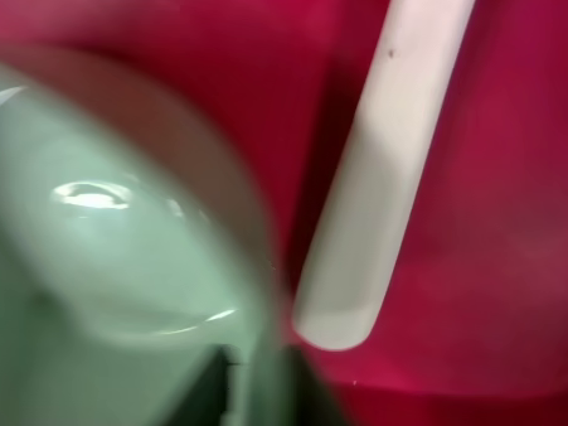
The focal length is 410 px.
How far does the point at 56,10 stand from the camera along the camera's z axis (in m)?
0.09

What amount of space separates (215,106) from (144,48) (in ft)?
0.07

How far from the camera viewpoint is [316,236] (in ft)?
0.36

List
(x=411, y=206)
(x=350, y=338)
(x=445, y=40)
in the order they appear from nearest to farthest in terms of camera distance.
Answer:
1. (x=445, y=40)
2. (x=411, y=206)
3. (x=350, y=338)

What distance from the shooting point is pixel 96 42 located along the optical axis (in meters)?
0.10

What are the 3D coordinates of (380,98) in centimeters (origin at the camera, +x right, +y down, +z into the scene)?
(2.0, -2.4, 8.6)

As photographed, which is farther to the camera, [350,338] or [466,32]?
[350,338]

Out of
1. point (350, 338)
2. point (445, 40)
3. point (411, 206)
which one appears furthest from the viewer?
point (350, 338)

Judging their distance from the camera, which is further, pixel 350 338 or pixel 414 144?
pixel 350 338

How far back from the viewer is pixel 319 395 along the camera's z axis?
68mm

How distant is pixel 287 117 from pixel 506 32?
0.05 metres

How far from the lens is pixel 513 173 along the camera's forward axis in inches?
3.76

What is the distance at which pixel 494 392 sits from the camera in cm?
13.1

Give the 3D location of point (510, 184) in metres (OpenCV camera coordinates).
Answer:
(0.052, -0.007, 0.097)

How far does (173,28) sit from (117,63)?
18 millimetres

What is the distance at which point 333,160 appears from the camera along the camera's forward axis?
101 millimetres

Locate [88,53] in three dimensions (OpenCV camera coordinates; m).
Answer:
(-0.048, -0.039, 0.097)

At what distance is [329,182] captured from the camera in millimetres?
104

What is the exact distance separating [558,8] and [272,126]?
6.0 cm

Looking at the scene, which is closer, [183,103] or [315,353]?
[183,103]

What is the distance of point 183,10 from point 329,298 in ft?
0.26

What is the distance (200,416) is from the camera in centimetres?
6.0
